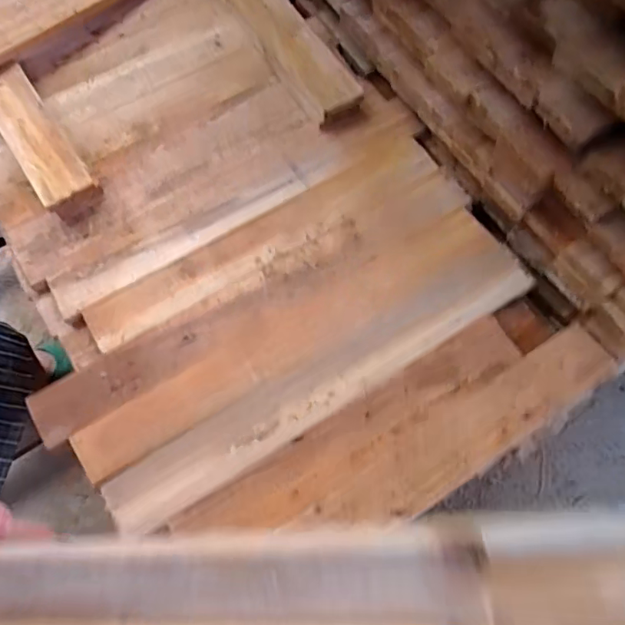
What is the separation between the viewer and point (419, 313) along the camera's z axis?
1.856ft

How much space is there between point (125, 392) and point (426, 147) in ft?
1.56

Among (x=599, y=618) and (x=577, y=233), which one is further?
(x=577, y=233)

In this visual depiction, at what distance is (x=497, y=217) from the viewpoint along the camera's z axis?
63.1 centimetres

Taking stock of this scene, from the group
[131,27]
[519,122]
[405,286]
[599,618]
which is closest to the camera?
[599,618]

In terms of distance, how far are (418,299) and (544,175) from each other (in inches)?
6.91

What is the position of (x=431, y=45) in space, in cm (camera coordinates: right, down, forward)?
(13.3, -29.6, 57.2)

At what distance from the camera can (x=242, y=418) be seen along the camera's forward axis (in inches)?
20.44

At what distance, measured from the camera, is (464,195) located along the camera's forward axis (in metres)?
0.62

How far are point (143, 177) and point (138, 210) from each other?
0.05 meters

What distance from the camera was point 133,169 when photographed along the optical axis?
2.084 feet

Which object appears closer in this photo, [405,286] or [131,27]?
[405,286]

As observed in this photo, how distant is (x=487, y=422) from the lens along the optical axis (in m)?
0.52

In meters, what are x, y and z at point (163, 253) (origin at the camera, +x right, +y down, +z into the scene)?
(-0.172, -0.068, 0.596)

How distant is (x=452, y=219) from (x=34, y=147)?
1.651 ft

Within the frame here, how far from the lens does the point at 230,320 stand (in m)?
0.56

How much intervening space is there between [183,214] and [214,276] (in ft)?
0.31

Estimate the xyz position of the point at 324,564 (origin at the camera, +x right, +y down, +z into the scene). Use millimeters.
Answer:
(7, 143, 291)

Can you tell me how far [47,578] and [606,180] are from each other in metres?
0.52

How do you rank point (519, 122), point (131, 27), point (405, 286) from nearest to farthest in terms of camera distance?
point (519, 122), point (405, 286), point (131, 27)

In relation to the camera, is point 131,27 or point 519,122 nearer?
point 519,122

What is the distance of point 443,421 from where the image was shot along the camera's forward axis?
1.703 ft

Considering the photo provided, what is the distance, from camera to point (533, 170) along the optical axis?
1.642 feet
